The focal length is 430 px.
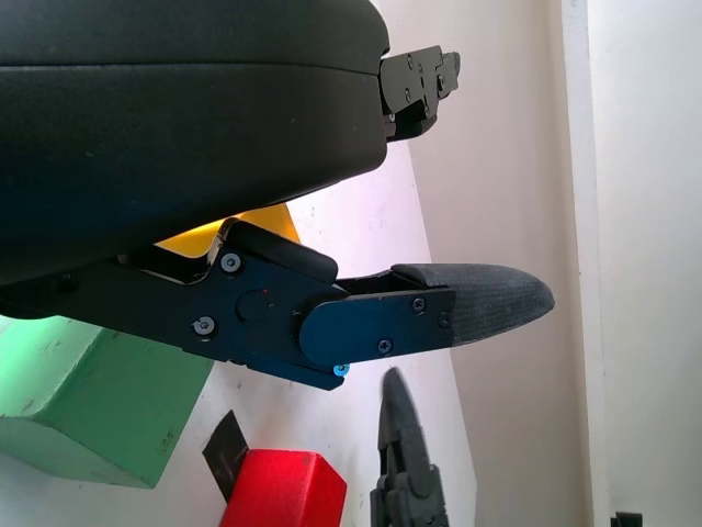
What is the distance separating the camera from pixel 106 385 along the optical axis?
0.113 metres

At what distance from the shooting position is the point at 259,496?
0.693 feet

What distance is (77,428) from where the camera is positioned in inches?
4.11

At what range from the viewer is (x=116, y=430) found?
113mm

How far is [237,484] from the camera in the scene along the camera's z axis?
0.224 metres

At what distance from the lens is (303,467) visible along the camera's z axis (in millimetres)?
214

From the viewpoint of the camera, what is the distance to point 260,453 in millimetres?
233

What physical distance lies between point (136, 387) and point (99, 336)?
0.018 meters

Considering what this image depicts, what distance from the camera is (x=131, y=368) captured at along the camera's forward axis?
0.394 feet

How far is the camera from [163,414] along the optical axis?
0.416 feet

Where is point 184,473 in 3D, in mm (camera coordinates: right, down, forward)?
(-78, 100, 200)

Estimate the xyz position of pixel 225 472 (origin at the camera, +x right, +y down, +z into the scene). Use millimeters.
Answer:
(-65, 111, 223)

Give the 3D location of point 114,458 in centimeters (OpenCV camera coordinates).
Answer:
(-6.1, 5.2, 11.1)
